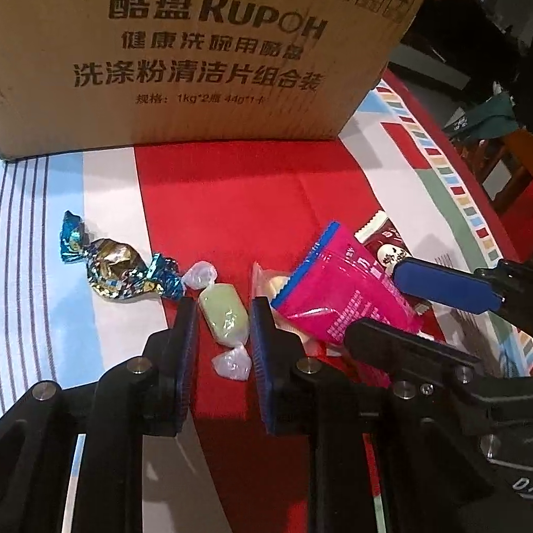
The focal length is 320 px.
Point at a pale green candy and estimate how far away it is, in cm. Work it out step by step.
Location: (225, 313)
Edge pixels: (210, 284), (240, 344)
Apparent span = sqrt((240 - 210)^2 + (344 - 284)^2) = 67 px
Physical span: about 2.8 cm
Depth = focal length * physical span / apparent span = 320 * 2.8 / 67 = 13.4 cm
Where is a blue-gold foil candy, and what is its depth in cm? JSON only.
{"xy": [117, 269], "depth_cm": 12.0}
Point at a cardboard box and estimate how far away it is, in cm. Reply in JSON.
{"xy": [125, 9], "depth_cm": 10.0}
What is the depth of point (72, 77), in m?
0.121
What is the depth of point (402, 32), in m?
0.138
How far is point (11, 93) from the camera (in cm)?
11.3
